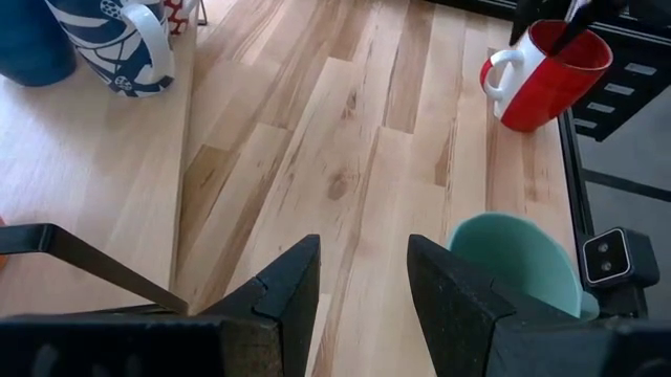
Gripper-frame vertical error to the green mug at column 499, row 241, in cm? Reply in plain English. The gripper's vertical error to the green mug at column 499, row 241, expressed in its own frame, is 6.8 centimeters down.
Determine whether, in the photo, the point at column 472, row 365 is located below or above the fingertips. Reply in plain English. The point at column 472, row 365 appears below the fingertips in the photo.
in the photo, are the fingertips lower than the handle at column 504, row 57 Yes.
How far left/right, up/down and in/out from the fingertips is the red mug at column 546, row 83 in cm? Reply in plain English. 21.0 centimeters to the right, 4.2 centimeters up and 27.9 centimeters forward to reach the red mug at column 546, row 83.
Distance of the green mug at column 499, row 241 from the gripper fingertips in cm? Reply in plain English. Approximately 18.6 centimeters.
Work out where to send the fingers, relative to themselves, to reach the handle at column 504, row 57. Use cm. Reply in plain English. Should be 16.8 centimeters to the right, 6.8 centimeters up and 29.3 centimeters forward.
